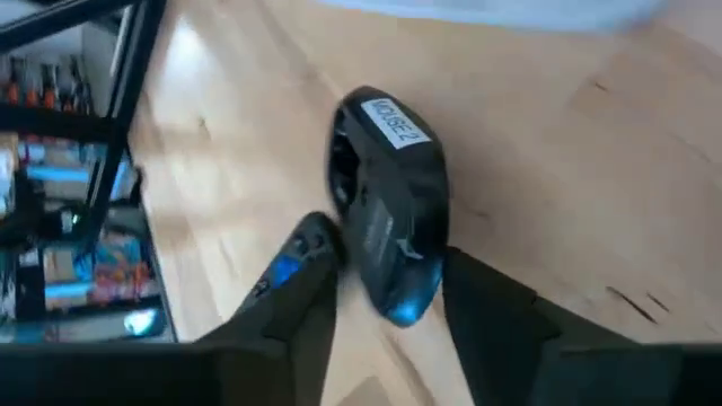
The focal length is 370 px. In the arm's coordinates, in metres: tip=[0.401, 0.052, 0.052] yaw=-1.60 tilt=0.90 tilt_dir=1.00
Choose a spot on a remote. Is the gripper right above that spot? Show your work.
Remote: at (288, 262)
Where the gripper would land: (402, 263)
Gap right in the picture ≈ -0.109 m
Gap up in the picture ≈ -0.010 m
Picture right, in the arm's axes = (cos(yaw), sin(yaw)) = (cos(-1.60), sin(-1.60)) = (-0.029, -1.000)
Picture up, in the arm's axes = (-sin(yaw), cos(yaw)) = (1.000, -0.029)
Move = gap right · picture right + gap up · picture up = -0.109 · (-0.029, -1.000) + (-0.010) · (1.000, -0.029) = (-0.007, 0.109) m
New position = tip + move = (0.401, 0.052) + (-0.007, 0.109) = (0.394, 0.161) m
Length of the move = √((-0.007)² + 0.109²) = 0.109 m
Lined up (within 0.02 m)? 0.109 ≥ 0.02, so no
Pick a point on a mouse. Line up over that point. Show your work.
Mouse: at (389, 214)
Where the gripper would land: (402, 263)
Gap right in the picture ≈ -0.007 m
Gap up in the picture ≈ 0.016 m
Picture right, in the arm's axes = (cos(yaw), sin(yaw)) = (cos(-1.60), sin(-1.60)) = (-0.029, -1.000)
Picture up, in the arm's axes = (-sin(yaw), cos(yaw)) = (1.000, -0.029)
Move = gap right · picture right + gap up · picture up = -0.007 · (-0.029, -1.000) + 0.016 · (1.000, -0.029) = (0.016, 0.007) m
New position = tip + move = (0.401, 0.052) + (0.016, 0.007) = (0.417, 0.059) m
Length of the move = √(0.016² + 0.007²) = 0.017 m
Lined up before moving (within 0.02 m)? 0.017 < 0.02, so yes
